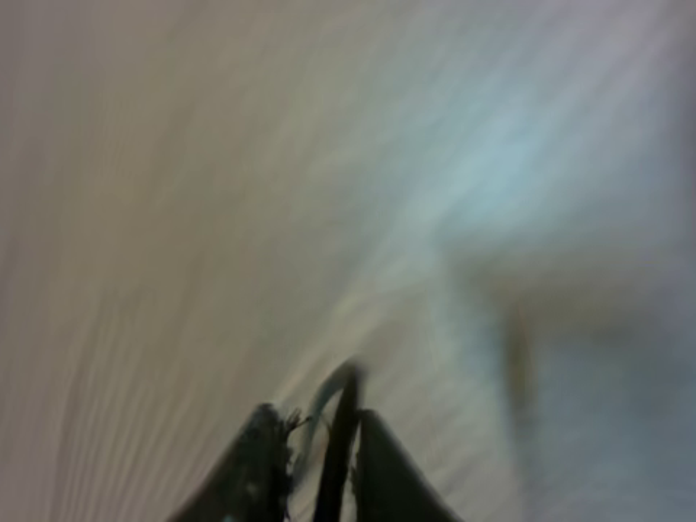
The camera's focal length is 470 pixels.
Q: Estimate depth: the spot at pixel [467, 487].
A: 17.3 centimetres
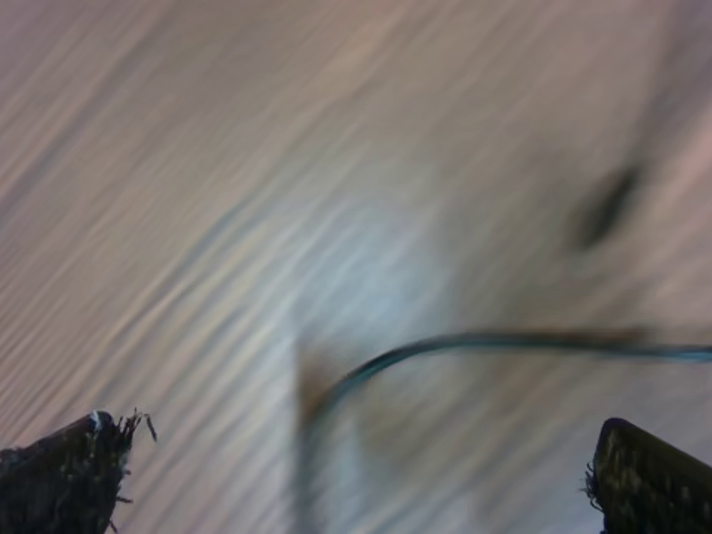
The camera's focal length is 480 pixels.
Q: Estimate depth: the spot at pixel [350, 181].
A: 18.8 centimetres
